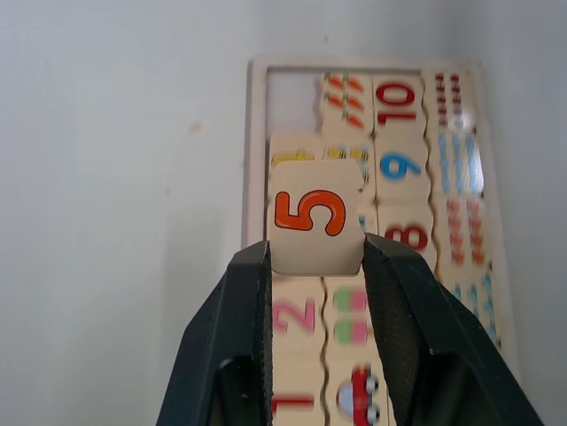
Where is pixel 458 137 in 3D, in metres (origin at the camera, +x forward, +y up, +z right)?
(0.185, 0.040, 0.094)

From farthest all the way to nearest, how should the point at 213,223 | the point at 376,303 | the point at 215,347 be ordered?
the point at 213,223 > the point at 376,303 > the point at 215,347

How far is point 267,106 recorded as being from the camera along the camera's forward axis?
0.619 feet

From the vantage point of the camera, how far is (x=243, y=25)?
19.9 centimetres

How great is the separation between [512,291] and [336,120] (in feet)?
0.41

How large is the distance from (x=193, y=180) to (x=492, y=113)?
6.59 inches

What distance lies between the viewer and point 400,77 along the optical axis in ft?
0.63

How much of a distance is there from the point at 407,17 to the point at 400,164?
0.306ft

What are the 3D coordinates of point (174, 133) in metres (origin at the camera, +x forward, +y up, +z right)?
(0.185, 0.042, -0.057)

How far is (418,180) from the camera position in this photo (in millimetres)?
179

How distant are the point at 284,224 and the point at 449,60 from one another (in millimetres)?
162

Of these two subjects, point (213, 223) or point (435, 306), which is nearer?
point (435, 306)

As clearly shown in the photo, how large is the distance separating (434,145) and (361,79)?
53mm

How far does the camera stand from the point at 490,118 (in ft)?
0.63

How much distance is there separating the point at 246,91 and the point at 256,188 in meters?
0.06

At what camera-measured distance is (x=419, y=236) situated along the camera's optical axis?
0.568ft

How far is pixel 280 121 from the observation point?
0.19m

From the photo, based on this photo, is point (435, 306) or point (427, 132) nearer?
point (435, 306)

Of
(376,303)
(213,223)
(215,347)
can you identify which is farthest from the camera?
(213,223)

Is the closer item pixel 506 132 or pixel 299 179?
pixel 299 179

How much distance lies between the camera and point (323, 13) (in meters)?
0.20

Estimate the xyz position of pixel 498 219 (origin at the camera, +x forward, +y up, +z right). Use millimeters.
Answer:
(178, -4, 111)

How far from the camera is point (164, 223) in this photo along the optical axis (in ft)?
0.58
